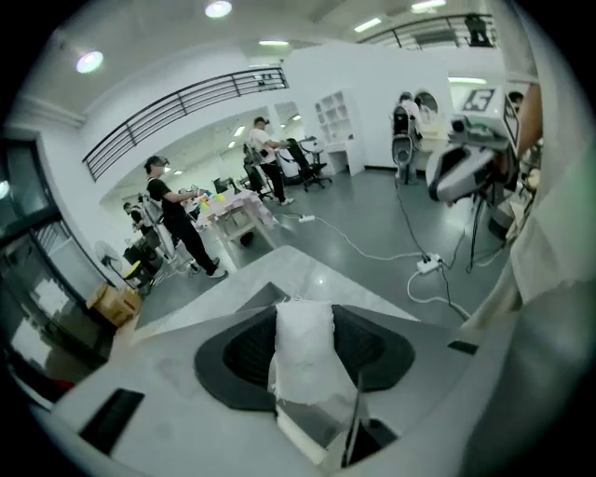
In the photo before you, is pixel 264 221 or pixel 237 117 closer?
pixel 264 221

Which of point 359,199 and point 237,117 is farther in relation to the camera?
point 237,117

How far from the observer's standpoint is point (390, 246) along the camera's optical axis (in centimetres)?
118.4

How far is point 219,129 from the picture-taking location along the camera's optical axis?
3.052 metres

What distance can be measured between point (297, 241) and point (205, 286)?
4.264 feet

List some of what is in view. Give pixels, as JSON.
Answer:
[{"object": "white pouch", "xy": [304, 350]}]

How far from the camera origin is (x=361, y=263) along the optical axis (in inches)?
45.38

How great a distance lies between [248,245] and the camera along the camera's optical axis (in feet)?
6.456

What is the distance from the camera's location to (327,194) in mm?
2525

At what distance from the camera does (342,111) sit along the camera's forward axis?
2397 mm

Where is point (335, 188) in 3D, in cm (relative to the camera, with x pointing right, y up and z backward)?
(68.2, 98.4, -262.6)

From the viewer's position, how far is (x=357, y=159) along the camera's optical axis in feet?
9.377

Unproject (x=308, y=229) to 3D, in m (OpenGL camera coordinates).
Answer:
(0.101, 0.118, -1.789)

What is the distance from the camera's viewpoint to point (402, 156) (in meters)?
1.636

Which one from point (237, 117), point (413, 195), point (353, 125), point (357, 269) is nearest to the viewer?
point (357, 269)

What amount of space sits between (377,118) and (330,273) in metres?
3.458

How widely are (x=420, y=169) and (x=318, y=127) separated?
108.26 inches

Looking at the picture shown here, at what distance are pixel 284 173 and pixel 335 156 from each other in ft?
4.812
